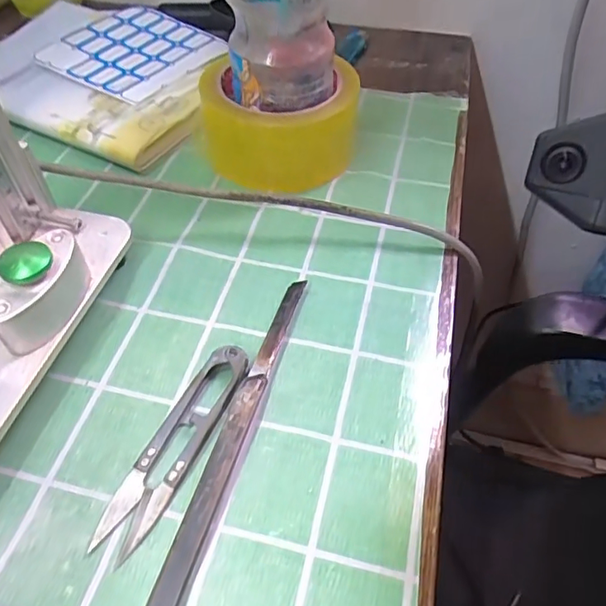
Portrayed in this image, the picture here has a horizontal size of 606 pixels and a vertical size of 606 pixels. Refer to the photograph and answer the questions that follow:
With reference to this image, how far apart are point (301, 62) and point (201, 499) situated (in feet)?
0.80

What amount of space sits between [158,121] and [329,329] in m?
0.20

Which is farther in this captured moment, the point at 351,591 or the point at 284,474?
the point at 284,474

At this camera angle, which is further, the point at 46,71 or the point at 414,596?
the point at 46,71

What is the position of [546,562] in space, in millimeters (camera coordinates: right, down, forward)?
(130, 139, 287)

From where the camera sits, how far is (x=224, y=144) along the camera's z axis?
12.90 inches

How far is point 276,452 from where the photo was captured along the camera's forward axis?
235 mm

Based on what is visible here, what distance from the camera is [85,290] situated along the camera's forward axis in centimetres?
26.8

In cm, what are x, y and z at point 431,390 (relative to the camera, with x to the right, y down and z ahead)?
(6.1, 4.2, 25.4)

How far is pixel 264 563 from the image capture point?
0.675 ft

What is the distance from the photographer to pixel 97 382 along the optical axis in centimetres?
25.9

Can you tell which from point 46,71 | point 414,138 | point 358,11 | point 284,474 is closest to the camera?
point 284,474

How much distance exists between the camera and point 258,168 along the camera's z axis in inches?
13.15

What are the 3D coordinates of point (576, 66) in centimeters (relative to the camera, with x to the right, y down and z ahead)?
(21.4, -18.5, 41.8)

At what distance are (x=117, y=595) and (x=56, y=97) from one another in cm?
35.5

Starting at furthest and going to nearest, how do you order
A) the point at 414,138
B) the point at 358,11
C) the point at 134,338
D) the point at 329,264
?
the point at 358,11
the point at 414,138
the point at 329,264
the point at 134,338

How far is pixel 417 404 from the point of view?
0.25 m

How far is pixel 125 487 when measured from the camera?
0.730ft

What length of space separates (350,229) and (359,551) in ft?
0.61

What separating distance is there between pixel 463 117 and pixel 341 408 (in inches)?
10.29

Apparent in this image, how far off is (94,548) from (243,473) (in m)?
0.06

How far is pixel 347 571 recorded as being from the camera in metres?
0.20

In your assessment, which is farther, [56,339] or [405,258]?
[405,258]
